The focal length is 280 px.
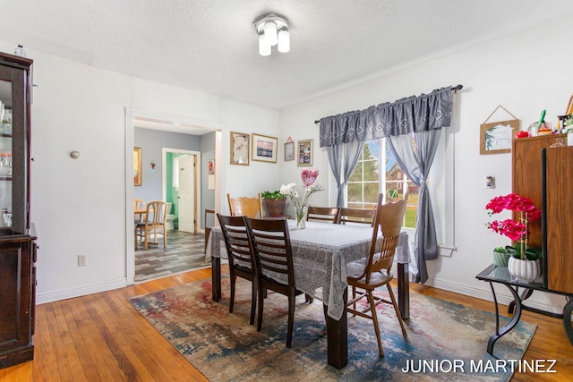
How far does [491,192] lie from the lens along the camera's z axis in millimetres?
2689

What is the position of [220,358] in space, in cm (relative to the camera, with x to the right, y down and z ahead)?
(-43, 109, 183)

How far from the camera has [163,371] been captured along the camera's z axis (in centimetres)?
171

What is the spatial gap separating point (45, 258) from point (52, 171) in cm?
87

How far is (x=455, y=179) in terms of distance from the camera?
2.93m

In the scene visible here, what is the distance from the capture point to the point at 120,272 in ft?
10.7

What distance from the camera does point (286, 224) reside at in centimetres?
181

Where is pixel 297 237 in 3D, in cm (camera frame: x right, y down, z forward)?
(8, 34, 209)

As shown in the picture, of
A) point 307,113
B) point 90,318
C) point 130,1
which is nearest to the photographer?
point 130,1

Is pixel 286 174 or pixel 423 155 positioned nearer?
pixel 423 155

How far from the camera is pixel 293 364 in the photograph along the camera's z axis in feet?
5.78

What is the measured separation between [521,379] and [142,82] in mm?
4336

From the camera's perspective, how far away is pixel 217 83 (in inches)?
145

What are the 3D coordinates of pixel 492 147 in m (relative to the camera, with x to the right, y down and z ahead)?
(1.95, -0.41, 2.67)

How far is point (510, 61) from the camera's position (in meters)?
2.59

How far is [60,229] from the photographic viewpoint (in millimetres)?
2887

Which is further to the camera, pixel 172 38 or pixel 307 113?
pixel 307 113

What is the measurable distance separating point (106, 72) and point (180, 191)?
4.44 m

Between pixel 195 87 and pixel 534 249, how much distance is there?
3887 mm

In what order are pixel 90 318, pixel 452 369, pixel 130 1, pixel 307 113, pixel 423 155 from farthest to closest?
1. pixel 307 113
2. pixel 423 155
3. pixel 90 318
4. pixel 130 1
5. pixel 452 369

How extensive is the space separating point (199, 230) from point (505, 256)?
603cm

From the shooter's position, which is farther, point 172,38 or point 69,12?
point 172,38

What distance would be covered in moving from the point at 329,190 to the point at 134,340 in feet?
9.63
